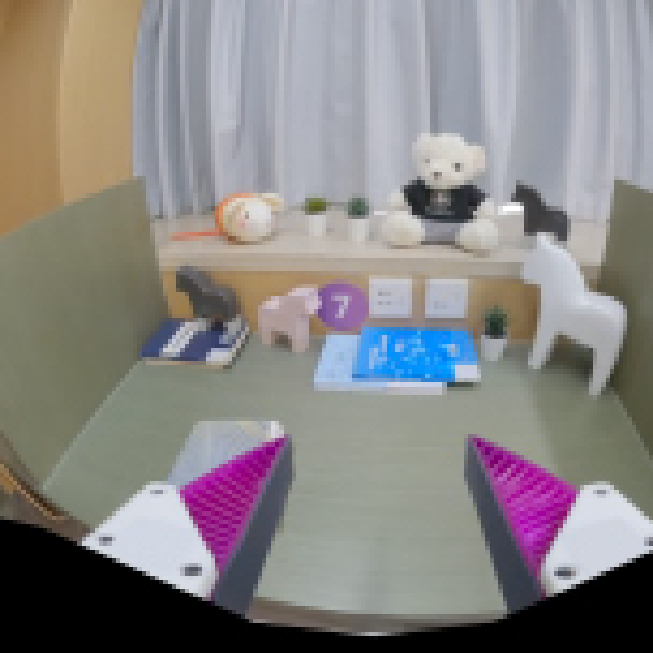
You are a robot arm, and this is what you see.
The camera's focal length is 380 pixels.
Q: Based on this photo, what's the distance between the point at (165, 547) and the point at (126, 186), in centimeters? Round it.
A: It's about 83 centimeters.
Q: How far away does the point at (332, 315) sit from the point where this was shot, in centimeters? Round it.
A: The point at (332, 315) sits about 83 centimeters away.
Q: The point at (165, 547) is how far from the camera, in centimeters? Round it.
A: Depth: 8 centimeters.
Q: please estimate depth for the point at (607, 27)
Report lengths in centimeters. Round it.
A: Close to 60 centimeters.
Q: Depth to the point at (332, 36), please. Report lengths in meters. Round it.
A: It's about 0.92 meters away.
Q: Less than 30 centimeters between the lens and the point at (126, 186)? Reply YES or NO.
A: NO
